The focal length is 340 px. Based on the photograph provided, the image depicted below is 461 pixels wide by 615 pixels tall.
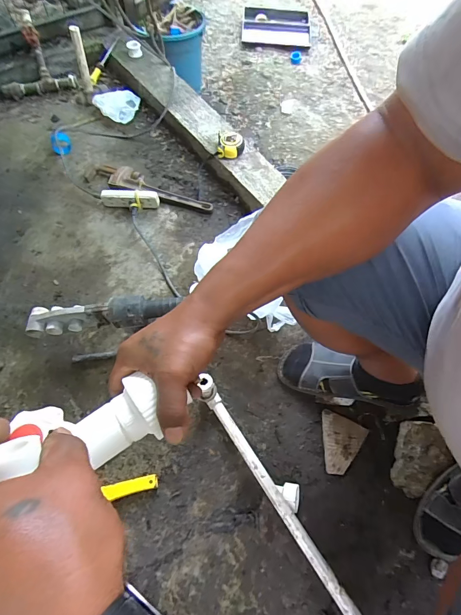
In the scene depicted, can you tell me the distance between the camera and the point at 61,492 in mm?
165

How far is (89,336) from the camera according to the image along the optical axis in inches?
28.47

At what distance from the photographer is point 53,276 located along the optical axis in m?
0.78

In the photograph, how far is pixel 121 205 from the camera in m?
0.87

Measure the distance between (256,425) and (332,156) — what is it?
0.52m

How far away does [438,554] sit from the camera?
56.9 centimetres

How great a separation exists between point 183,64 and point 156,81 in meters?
0.41

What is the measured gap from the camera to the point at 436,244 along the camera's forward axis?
0.36 meters

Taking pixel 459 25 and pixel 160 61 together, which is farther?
pixel 160 61

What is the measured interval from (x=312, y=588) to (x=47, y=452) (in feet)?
1.86

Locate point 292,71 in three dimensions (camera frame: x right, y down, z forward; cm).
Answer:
(28.5, -109.6, 159.0)

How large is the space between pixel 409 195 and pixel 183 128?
83.0 cm

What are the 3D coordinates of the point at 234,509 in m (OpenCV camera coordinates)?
(0.007, 0.350, 0.593)

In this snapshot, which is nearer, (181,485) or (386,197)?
(386,197)

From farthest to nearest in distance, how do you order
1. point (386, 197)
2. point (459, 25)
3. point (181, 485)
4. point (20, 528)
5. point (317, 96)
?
point (317, 96), point (181, 485), point (386, 197), point (459, 25), point (20, 528)

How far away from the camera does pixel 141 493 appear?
59.5cm

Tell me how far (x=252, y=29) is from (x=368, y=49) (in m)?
0.59

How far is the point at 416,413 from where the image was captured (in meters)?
0.66

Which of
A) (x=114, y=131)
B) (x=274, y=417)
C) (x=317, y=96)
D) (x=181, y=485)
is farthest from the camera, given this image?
(x=317, y=96)

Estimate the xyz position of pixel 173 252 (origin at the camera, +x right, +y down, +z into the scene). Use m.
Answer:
(-0.138, -0.133, 0.829)

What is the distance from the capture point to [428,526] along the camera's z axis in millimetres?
584

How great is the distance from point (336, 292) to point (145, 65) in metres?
1.03

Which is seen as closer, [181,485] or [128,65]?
[181,485]
